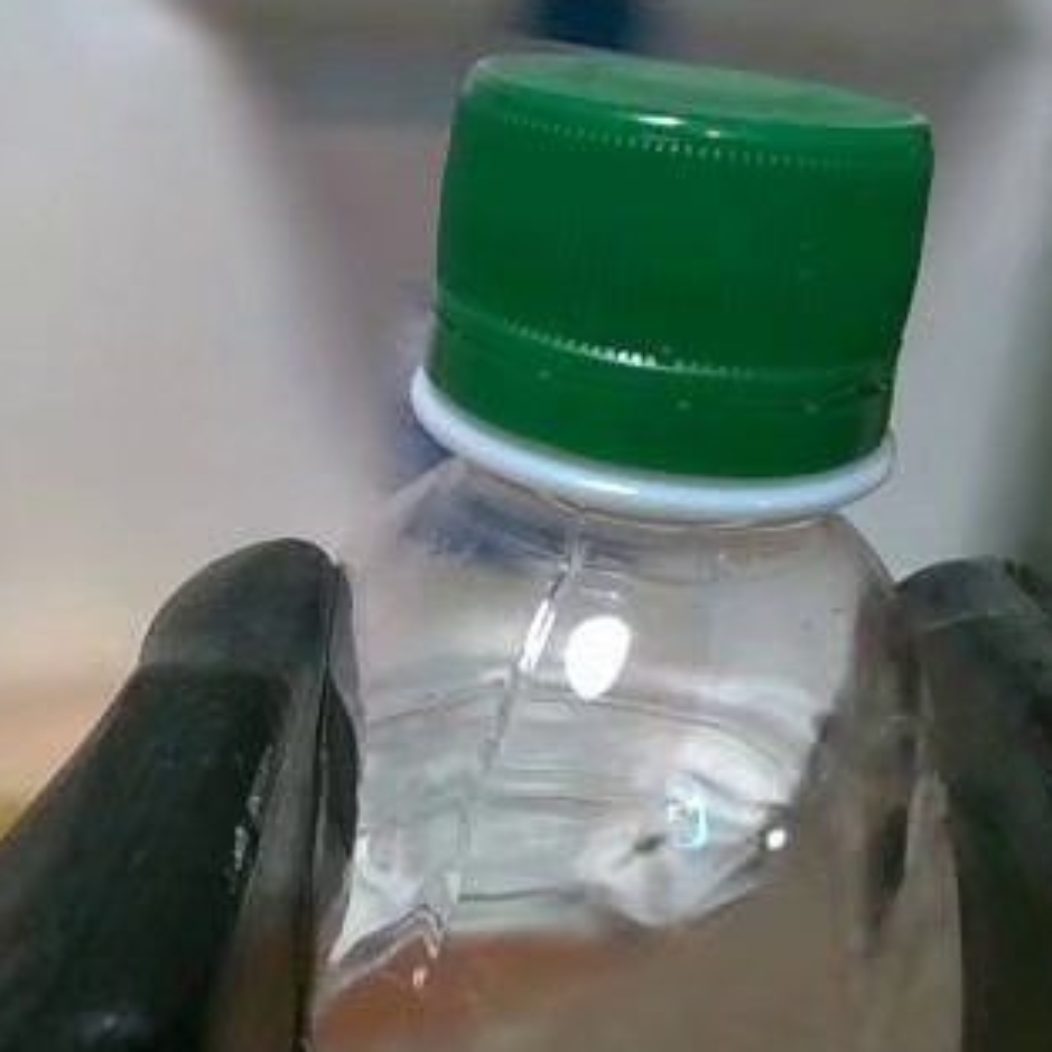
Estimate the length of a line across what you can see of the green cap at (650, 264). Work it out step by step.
True size ≈ 2.7 cm
Edges: (443, 235), (909, 301)
Size in the image = √((909 − 443)² + (301 − 235)²) = 471 px
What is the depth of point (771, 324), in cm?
7.2
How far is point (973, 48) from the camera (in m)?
0.301
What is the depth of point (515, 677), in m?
0.086
